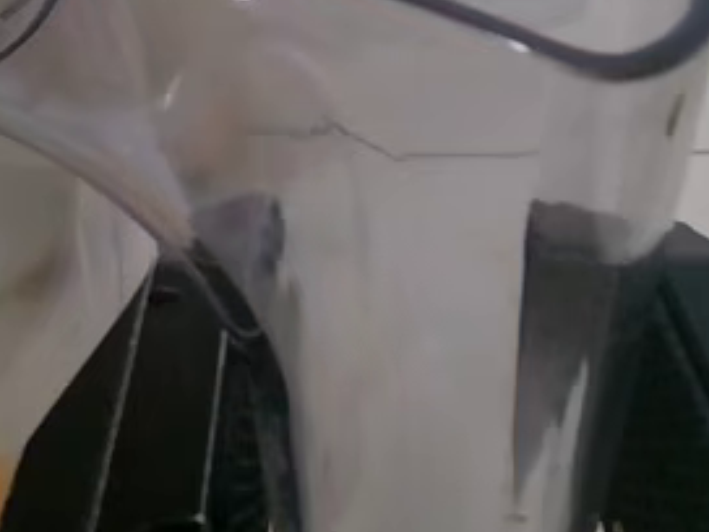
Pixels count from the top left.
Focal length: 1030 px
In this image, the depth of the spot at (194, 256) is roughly 3 in.
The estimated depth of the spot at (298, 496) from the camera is 3 in.
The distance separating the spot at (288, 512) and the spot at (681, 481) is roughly 1 in.
